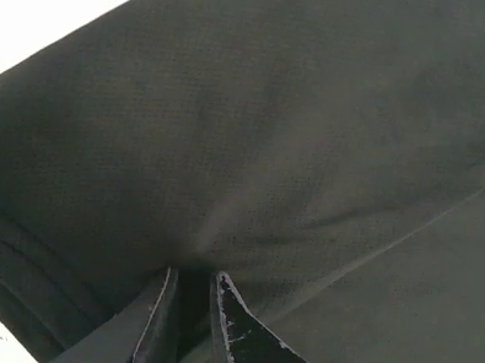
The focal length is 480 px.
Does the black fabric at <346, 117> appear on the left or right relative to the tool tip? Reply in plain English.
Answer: The lateral correction needed for the black fabric at <346, 117> is to the right.
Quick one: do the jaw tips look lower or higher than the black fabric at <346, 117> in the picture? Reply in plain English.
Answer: In the picture, the jaw tips appear lower than the black fabric at <346, 117>.
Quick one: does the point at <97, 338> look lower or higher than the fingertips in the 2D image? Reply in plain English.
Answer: The point at <97, 338> is lower in the 2D image.
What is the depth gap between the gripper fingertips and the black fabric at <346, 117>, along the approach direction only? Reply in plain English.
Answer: The along-axis distance from the fingertips to the black fabric at <346, 117> works out to 4.6 centimetres.
